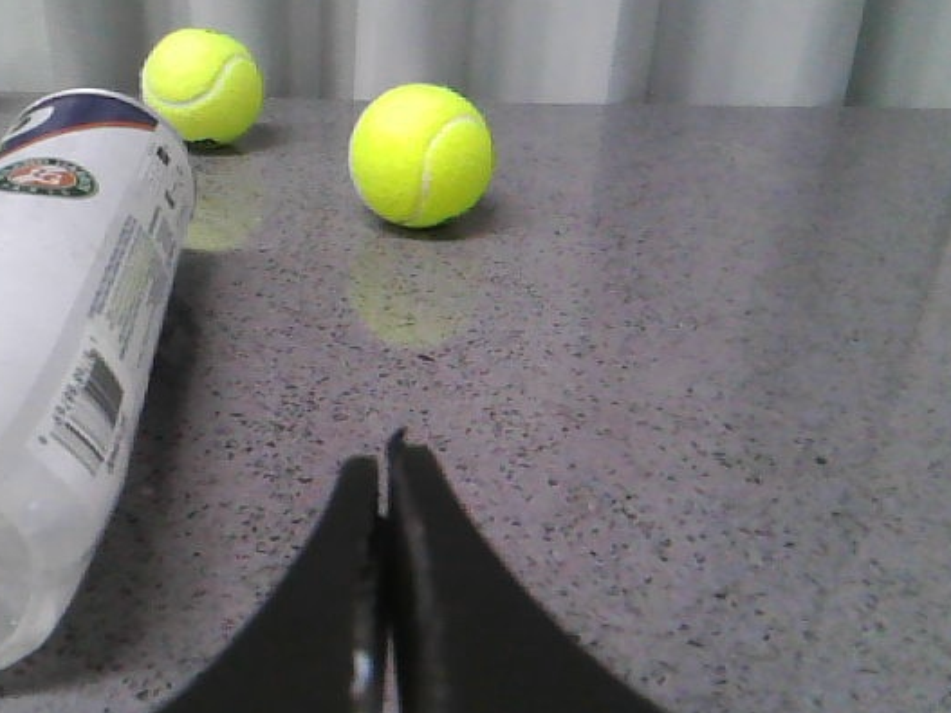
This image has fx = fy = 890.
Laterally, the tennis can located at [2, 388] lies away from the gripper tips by 0.08 meters left.
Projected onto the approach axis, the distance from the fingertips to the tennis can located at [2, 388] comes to 0.06 meters.
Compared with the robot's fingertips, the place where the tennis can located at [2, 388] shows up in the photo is higher.
